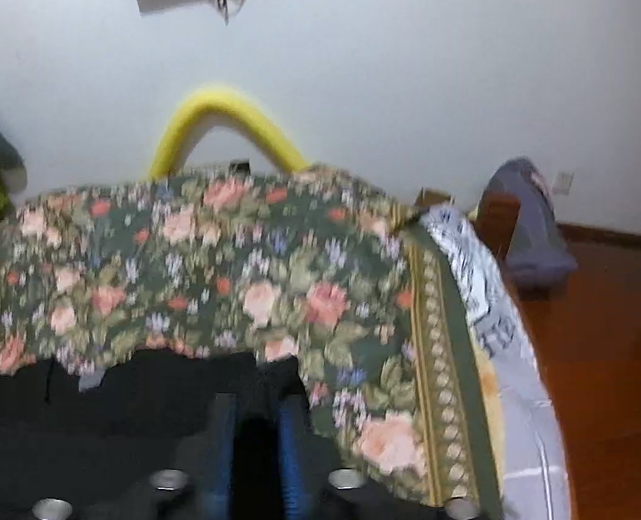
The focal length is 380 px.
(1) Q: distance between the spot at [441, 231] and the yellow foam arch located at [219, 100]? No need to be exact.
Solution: Close to 91 cm.
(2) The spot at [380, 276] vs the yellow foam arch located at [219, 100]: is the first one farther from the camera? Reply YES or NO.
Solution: NO
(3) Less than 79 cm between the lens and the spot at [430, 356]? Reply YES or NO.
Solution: YES
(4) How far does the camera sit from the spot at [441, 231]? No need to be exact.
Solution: Depth: 47 cm.
